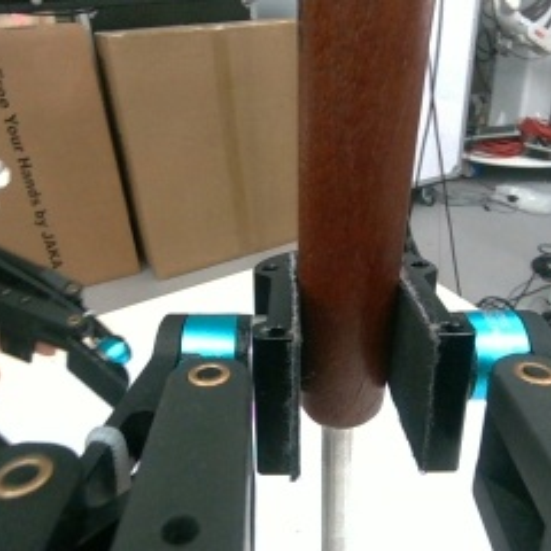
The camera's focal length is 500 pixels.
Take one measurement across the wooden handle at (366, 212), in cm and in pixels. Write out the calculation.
True span ≈ 1.8 cm
Edges: (298, 210), (408, 214)
Span in the image = √((408 - 298)² + (214 - 210)²) = 110 px
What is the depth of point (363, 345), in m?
0.092
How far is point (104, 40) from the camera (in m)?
1.611
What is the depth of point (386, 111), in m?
0.073
